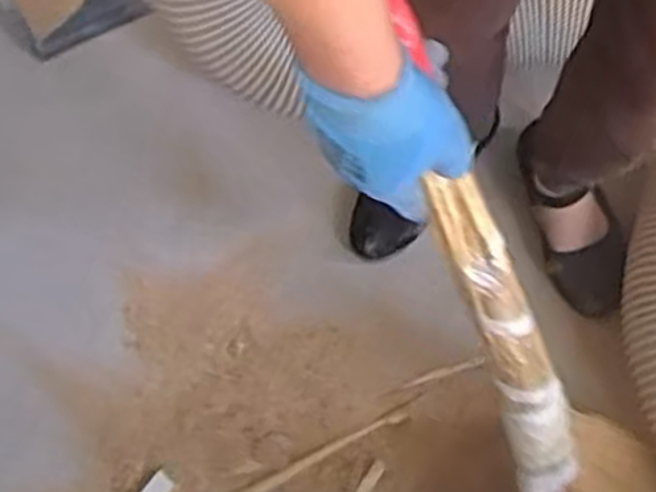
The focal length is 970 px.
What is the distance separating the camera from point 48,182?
52.14 inches

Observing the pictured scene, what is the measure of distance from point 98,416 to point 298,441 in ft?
0.819

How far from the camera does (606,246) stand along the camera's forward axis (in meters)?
1.130

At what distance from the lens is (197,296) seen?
1242 mm

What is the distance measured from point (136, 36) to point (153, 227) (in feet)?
0.892

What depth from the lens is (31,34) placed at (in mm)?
1378

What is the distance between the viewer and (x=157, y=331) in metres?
1.241

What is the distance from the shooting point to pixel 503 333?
0.733 metres

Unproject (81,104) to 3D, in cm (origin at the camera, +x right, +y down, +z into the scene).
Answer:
(-32.1, -18.8, 135.5)

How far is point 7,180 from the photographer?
1.337m

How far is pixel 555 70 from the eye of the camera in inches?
45.84

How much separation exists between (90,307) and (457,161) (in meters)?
0.775

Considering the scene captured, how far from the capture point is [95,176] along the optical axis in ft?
4.328

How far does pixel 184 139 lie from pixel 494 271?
69.8 cm

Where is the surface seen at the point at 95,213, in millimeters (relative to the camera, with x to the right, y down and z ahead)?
(-290, -42, 1301)

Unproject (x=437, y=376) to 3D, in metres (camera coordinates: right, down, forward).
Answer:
(0.133, 0.155, 1.147)

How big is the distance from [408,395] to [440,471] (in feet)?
0.339

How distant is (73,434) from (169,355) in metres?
0.141
